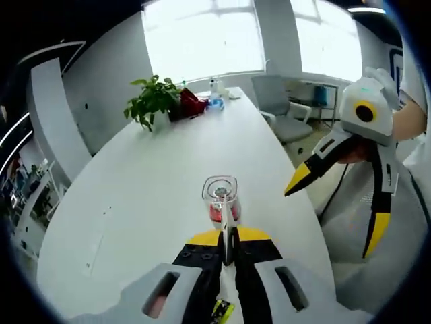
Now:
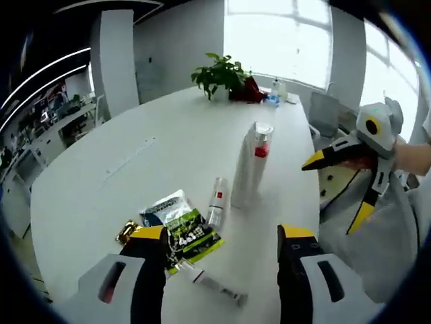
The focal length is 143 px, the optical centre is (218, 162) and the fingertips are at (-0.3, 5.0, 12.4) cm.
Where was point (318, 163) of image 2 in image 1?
[303, 181]
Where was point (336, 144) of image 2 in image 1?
[320, 149]
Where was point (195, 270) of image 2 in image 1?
out of view
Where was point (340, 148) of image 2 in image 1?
[327, 153]
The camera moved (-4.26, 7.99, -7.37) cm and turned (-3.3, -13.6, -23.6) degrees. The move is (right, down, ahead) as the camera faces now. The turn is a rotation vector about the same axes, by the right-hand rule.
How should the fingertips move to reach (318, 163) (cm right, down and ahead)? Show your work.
Match in image 1: (303, 181)
Lens distortion: too large to triangulate
Depth by eye ≈ 20.0 cm
Right of the camera ≈ 16.9 cm
Down from the camera ≈ 0.2 cm
Offset = (right, down, depth) − fingertips = (16.9, 0.2, 20.0) − (-0.3, 5.0, 12.4) = (17.2, -4.8, 7.6) cm
Between the fingers? no
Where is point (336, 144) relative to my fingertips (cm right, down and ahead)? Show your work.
Match in image 1: (320, 149)
Lens distortion: too large to triangulate
Depth by eye ≈ 18.5 cm
Right of the camera ≈ 20.5 cm
Down from the camera ≈ -3.0 cm
Offset = (right, down, depth) − fingertips = (20.5, -3.0, 18.5) − (-0.3, 5.0, 12.4) = (20.8, -8.0, 6.1) cm
Between the fingers? no
